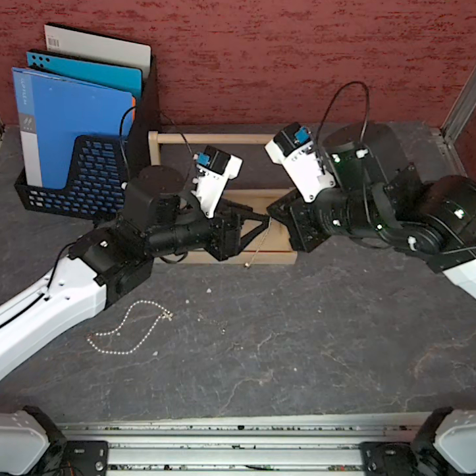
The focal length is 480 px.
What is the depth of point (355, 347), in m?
0.885
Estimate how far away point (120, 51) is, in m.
0.986
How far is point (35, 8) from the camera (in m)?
1.006
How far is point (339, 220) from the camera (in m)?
0.535
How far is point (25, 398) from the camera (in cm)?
82.0
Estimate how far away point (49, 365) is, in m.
0.852
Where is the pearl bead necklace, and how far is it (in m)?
(166, 315), 0.915 m
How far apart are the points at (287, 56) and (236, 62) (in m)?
0.117
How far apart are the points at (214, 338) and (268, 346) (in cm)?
10.1
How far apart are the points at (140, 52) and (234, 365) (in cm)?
64.0
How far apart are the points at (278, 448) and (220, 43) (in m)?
0.797
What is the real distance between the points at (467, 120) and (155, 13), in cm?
82.3
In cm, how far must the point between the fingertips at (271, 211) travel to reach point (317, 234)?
10.3
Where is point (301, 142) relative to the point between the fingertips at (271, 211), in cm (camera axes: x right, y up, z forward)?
2.0, 8.9, -10.7
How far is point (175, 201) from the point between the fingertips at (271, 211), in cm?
16.1
